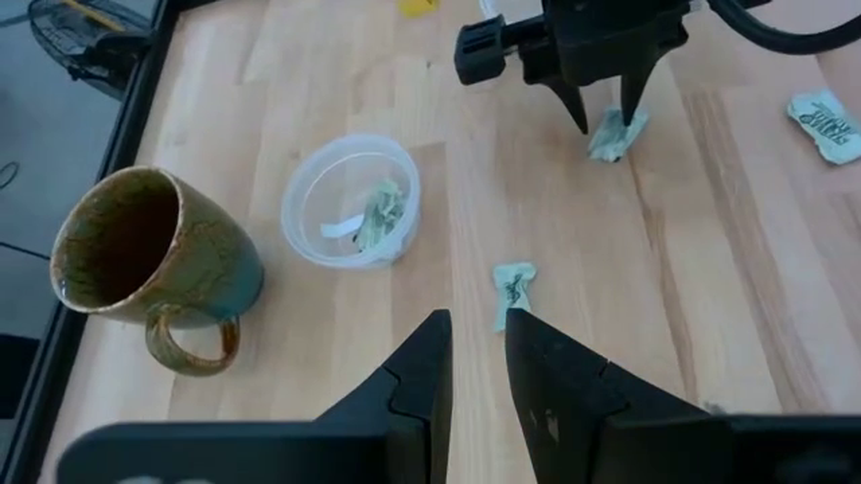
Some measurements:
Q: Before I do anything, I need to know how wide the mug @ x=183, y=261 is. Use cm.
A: About 8.9cm.
